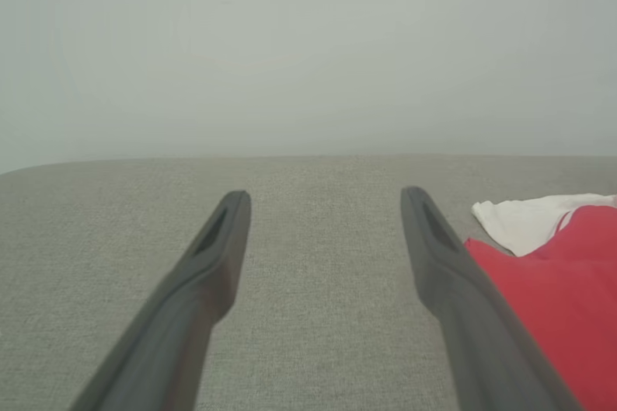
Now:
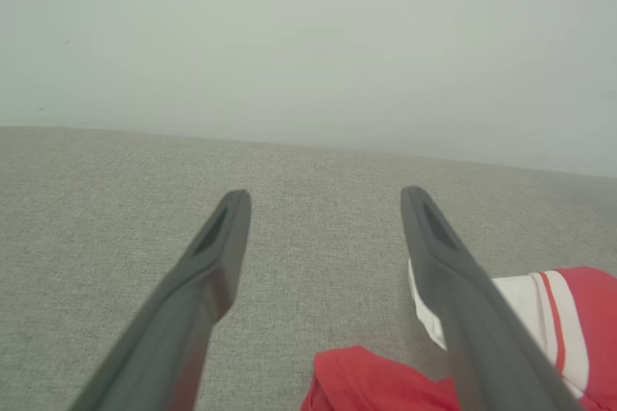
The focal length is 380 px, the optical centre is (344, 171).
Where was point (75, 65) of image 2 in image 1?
[108, 103]
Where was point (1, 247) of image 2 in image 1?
[68, 266]
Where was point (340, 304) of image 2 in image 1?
[367, 290]
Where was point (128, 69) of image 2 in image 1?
[156, 102]
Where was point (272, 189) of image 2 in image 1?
[296, 196]
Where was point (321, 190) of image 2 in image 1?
[341, 193]
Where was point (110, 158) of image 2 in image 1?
[150, 182]
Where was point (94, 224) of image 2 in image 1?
[144, 240]
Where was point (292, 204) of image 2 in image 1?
[316, 208]
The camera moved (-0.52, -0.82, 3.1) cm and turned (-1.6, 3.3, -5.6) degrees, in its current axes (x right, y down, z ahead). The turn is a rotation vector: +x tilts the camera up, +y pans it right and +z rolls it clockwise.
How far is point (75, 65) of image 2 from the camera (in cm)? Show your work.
In image 1: (108, 103)
Lens distortion: small
Corrected for the turn = (108, 103) rotated by (1.6, -3.3, 5.6) degrees = (84, 64)
Disparity in x = 84 - 75 = 9 px, too small to triangulate
Estimated depth ≈ 54.8 cm
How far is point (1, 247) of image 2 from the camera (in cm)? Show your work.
In image 1: (68, 266)
Lens distortion: too large to triangulate
Estimated depth ≈ 25.6 cm
